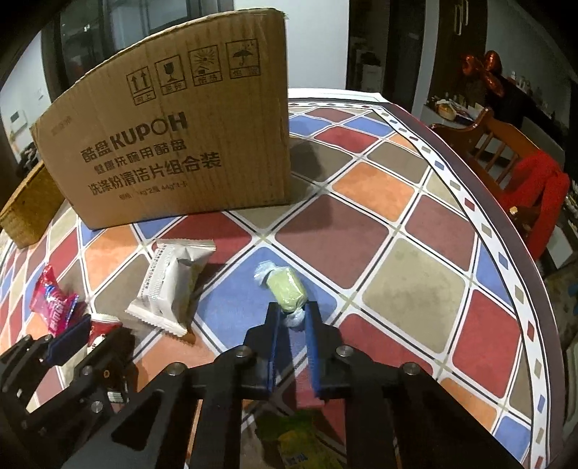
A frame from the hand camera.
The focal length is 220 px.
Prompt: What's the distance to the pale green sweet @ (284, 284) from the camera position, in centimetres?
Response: about 12.7 cm

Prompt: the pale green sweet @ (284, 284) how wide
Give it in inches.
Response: about 0.7 in

